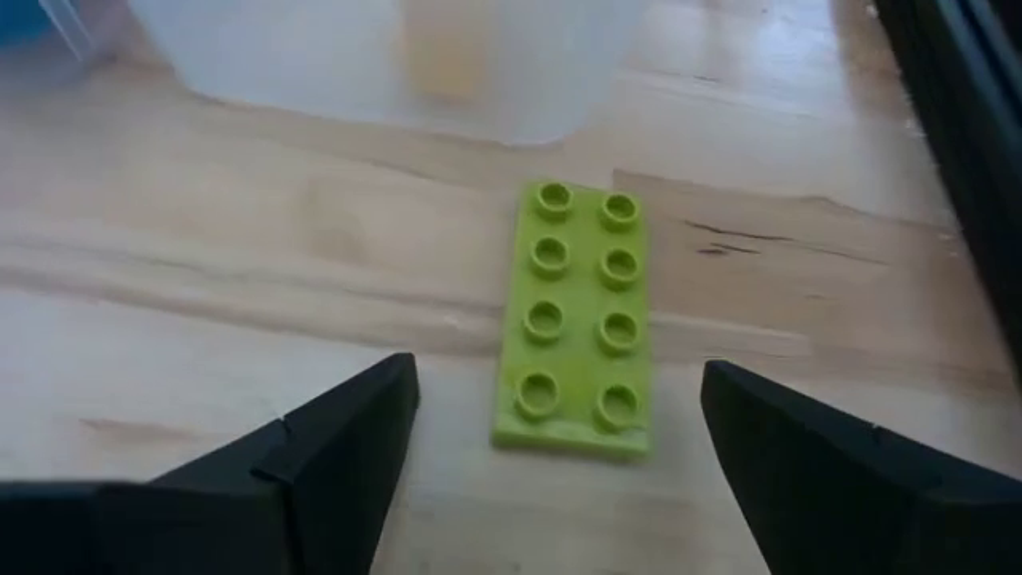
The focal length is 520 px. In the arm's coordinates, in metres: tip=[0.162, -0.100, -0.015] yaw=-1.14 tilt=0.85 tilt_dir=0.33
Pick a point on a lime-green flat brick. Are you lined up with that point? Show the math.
Lime-green flat brick: pixel (578, 320)
Going straight down, the gripper lands at: (562, 377)
Error right in the picture ≈ 0.005 m
Error up in the picture ≈ 0.013 m
Picture right, in the arm's axes = (cos(yaw), sin(yaw)) = (cos(-1.14), sin(-1.14)) = (0.418, -0.909)
Picture up, in the arm's axes = (-sin(yaw), cos(yaw)) = (0.909, 0.418)
Move = error right × picture right + error up × picture up = 0.005 × (0.418, -0.909) + 0.013 × (0.909, 0.418) = (0.014, 0.001) m
Target = tip + move = (0.162, -0.100) + (0.014, 0.001) = (0.176, -0.099) m
Distance to move = √(0.014² + 0.001²) = 0.014 m
Lined up (within 0.02 m)? 0.014 < 0.02, so yes
